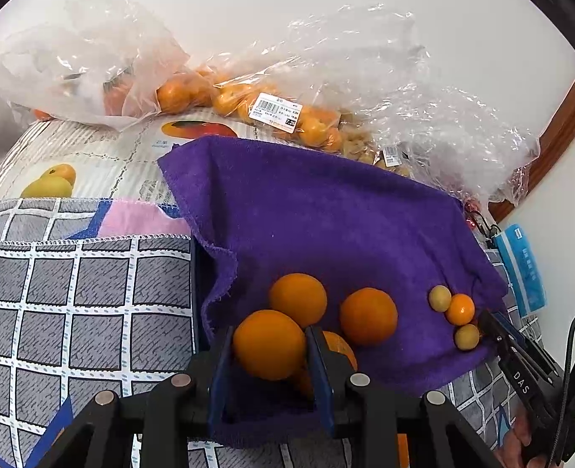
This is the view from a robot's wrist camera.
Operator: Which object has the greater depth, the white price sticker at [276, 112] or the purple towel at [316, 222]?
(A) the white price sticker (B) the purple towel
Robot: A
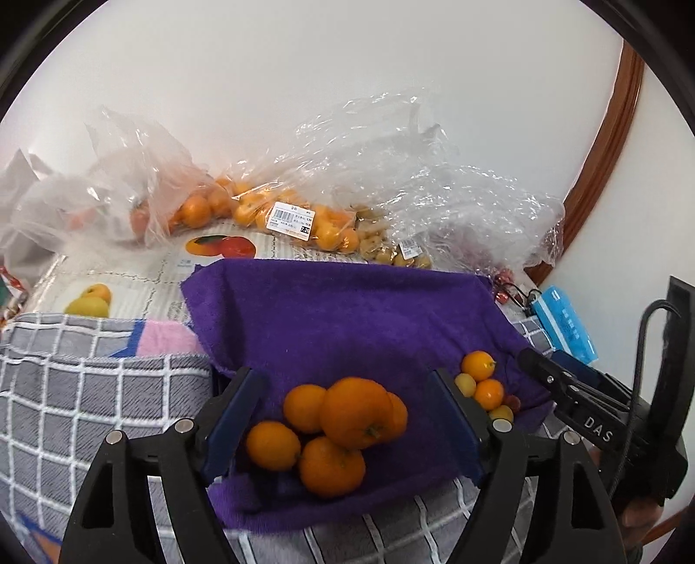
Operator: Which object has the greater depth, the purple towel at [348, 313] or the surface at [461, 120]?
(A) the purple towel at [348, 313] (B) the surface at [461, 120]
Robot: B
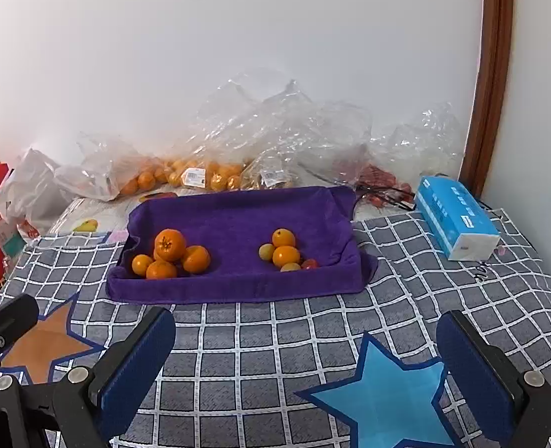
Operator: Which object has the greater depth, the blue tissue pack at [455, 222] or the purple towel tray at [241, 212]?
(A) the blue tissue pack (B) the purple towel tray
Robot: B
